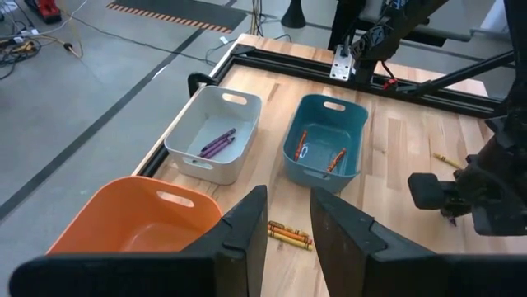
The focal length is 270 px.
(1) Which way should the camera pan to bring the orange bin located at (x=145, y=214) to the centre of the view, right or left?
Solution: left
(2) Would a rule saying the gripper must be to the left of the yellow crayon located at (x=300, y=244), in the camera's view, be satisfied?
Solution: yes
